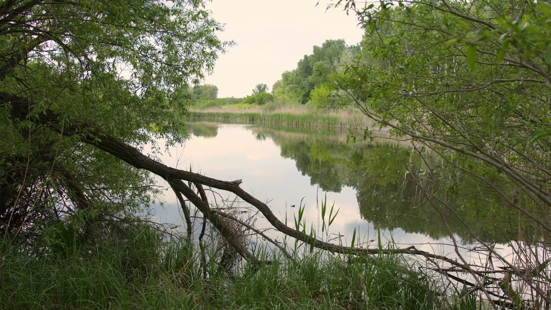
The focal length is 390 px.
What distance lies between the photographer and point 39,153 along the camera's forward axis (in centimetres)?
356

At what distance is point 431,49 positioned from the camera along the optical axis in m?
3.40

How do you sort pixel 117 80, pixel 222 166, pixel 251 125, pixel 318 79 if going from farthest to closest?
pixel 251 125
pixel 222 166
pixel 117 80
pixel 318 79

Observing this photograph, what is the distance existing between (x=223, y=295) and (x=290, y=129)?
2204 cm

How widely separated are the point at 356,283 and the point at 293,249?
3.90ft

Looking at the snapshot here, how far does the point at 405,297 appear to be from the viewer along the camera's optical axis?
3043 millimetres

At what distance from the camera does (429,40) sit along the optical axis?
11.5ft

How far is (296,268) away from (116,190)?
2.35 meters

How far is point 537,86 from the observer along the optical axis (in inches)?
101

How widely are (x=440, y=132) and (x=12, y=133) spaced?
12.0ft

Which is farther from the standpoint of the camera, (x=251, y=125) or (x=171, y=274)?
(x=251, y=125)

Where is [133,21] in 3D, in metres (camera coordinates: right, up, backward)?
(-1.43, 1.34, -3.97)

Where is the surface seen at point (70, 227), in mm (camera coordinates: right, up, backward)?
(-1921, -683, -3691)

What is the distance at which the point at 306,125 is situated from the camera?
25922 millimetres

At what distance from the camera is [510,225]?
2.94 meters

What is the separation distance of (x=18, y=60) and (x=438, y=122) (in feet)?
12.8

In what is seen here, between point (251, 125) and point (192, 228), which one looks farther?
point (251, 125)

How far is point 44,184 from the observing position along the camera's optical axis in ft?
11.0

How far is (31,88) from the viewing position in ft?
11.1

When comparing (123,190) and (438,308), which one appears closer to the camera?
(438,308)

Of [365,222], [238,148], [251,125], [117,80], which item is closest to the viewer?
[117,80]

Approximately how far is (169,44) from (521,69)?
365 cm

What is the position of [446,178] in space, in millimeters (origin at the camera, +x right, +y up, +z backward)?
(2331, -320, -5383)
